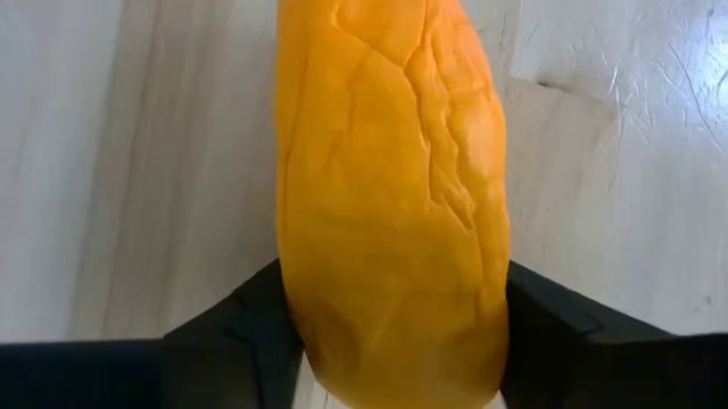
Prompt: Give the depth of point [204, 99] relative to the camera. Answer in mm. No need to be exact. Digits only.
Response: 106

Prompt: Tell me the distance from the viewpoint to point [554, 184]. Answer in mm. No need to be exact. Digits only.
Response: 121

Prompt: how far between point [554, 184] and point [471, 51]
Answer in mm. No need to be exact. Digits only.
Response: 71

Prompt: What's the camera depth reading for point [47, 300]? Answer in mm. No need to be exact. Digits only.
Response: 100

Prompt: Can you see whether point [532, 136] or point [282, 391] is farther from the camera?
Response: point [532, 136]

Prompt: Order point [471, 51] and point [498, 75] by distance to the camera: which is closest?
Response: point [471, 51]

